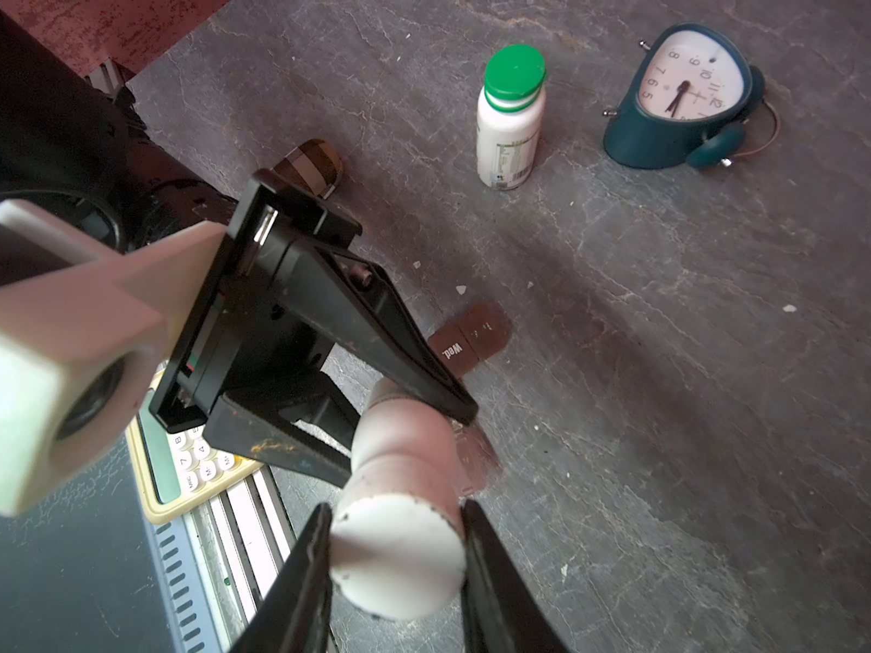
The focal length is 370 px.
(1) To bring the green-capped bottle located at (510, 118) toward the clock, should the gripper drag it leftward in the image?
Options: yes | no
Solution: no
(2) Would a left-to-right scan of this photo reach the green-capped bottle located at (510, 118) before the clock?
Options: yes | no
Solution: yes
